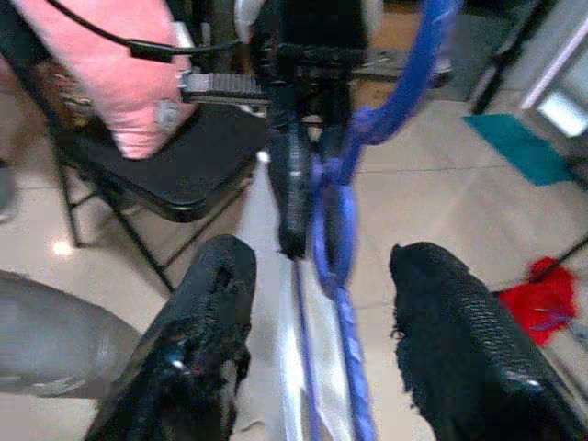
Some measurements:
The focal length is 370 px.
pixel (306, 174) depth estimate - 5 in.
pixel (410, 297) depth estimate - 3 in.
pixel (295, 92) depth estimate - 6 in.
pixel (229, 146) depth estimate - 34 in.
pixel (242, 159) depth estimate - 33 in.
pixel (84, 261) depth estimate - 39 in.
